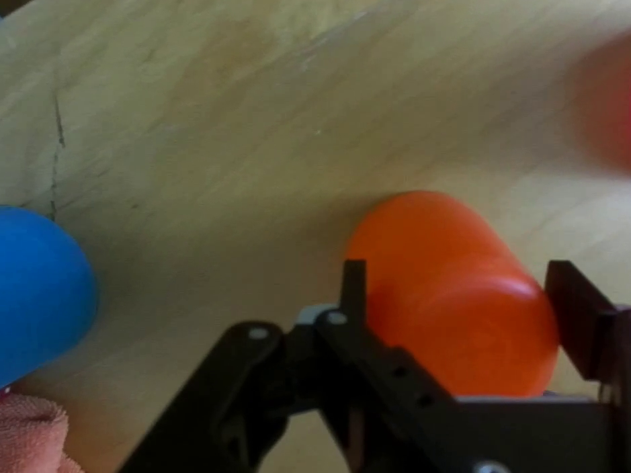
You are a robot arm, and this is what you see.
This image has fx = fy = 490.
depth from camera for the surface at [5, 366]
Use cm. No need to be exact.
Roughly 19 cm.
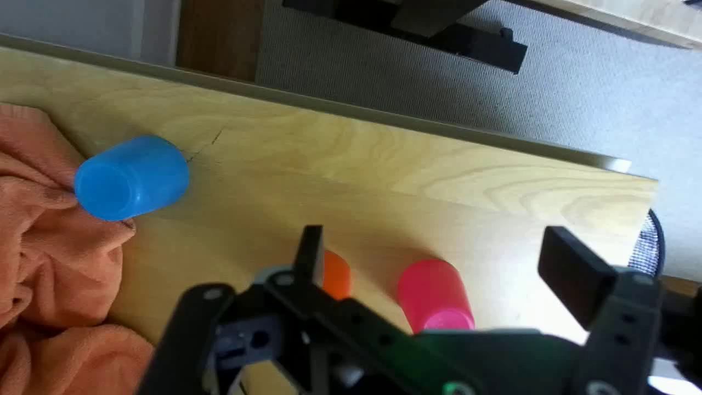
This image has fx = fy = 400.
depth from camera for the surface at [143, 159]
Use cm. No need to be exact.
Roughly 36 cm.
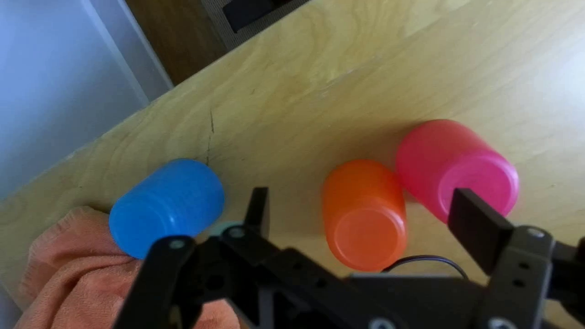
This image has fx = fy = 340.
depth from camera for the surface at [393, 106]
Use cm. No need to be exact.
Roughly 29 cm.
